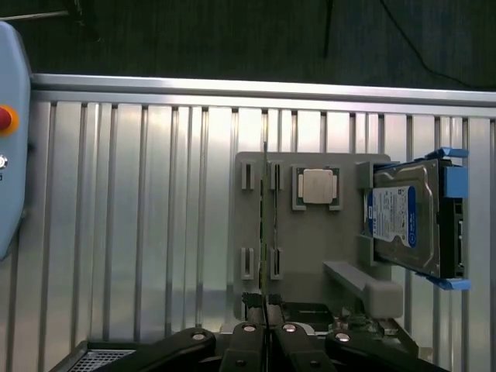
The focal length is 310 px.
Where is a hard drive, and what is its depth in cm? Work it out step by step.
Position in the image: (414, 215)
Endpoints: (413, 270), (415, 161)
Size in the image = √((415 − 413)² + (270 − 161)²) = 109 px
Actual size ≈ 10.2 cm
Distance from the camera = focal length × actual size / size in the image = 310 × 10.2 / 109 = 29.0 cm
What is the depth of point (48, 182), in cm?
39.3
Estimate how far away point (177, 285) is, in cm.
39.4
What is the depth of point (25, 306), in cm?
38.4
